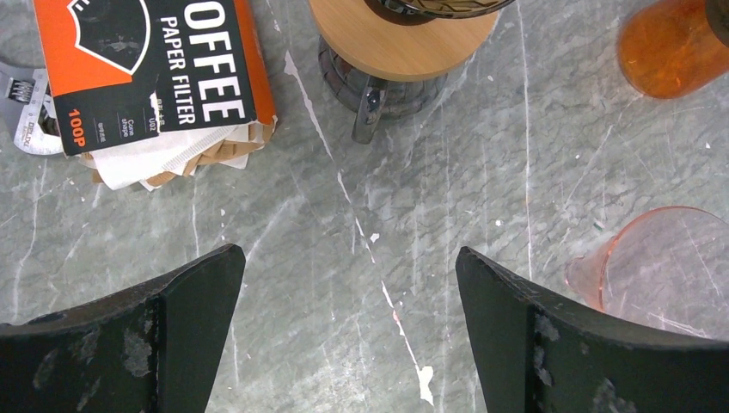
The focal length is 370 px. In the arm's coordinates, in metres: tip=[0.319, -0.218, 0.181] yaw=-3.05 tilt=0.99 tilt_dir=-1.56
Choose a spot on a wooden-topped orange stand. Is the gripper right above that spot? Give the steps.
Wooden-topped orange stand: pixel (390, 53)
Going straight down, the gripper lands at: (333, 248)
Error right in the picture ≈ 0.027 m
Error up in the picture ≈ 0.115 m
Picture right, in the arm's axes = (cos(yaw), sin(yaw)) = (cos(-3.05), sin(-3.05)) = (-0.996, -0.091)
Picture up, in the arm's axes = (-sin(yaw), cos(yaw)) = (0.091, -0.996)
Move = error right · picture right + error up · picture up = 0.027 · (-0.996, -0.091) + 0.115 · (0.091, -0.996) = (-0.016, -0.117) m
Target = tip + move = (0.319, -0.218) + (-0.016, -0.117) = (0.303, -0.335) m
Distance to move = √((-0.016)² + (-0.117)²) = 0.118 m
Lined up (within 0.02 m)? 0.118 ≥ 0.02, so no
